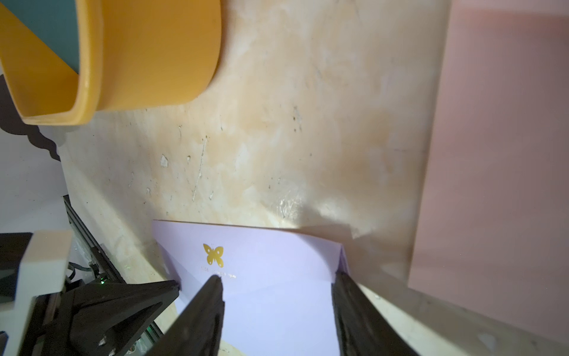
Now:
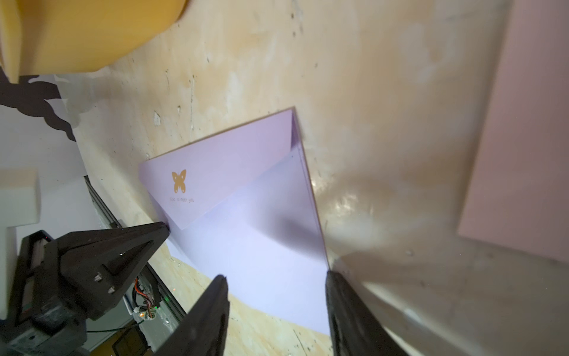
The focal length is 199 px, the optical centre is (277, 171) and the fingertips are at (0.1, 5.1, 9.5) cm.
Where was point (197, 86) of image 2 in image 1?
[209, 145]
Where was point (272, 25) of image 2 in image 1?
[278, 119]
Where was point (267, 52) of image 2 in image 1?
[273, 136]
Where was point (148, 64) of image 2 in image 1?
[161, 116]
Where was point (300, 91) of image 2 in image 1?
[298, 169]
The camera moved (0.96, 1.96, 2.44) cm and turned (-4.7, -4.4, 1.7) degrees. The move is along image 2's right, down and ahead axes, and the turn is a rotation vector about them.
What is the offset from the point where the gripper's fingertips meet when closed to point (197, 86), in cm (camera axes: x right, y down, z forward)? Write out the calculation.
Same point in image 1: (209, 145)
Lens distortion: small, but non-square pixels can throw off triangulation
Depth by eye ≈ 11.9 cm
Right of the camera ≈ -4.8 cm
Down from the camera ≈ -4.7 cm
Offset = (right, down, depth) − fingertips = (-4.8, -4.7, 11.9) − (0.1, 5.1, 9.5) = (-4.9, -9.8, 2.4) cm
Between the fingers? no
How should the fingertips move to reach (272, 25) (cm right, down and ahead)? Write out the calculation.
Same point in image 1: (278, 119)
Lens distortion: small
Without the rotation = (278, 119) rotated by (4.7, 4.4, -1.7) degrees = (292, 101)
Disparity in y = 101 − 25 = 76 px
Pixels from centre = 101 − 171 = -70 px
Depth = (focal length × move down − pixels from centre × move ahead) ÷ disparity = (199 × 1.96 − (-70) × 2.44) ÷ 76 = (390.04 − (-170.8)) ÷ 76 = 560.84 ÷ 76 = 7.4 cm
Right of the camera ≈ -0.2 cm
Down from the camera ≈ -5.0 cm
Offset = (right, down, depth) − fingertips = (-0.2, -5.0, 7.4) − (0.1, 5.1, 9.5) = (-0.3, -10.1, -2.1) cm
Between the fingers? no
